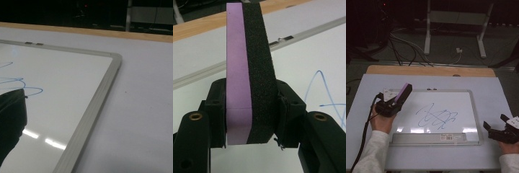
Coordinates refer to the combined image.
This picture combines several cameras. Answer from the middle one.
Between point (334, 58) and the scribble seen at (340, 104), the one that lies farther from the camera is point (334, 58).
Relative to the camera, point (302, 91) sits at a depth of 22.7 centimeters.
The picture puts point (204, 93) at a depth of 20.7 centimeters.
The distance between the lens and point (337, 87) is 23.7 centimeters.
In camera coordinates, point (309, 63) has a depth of 26.4 centimeters.
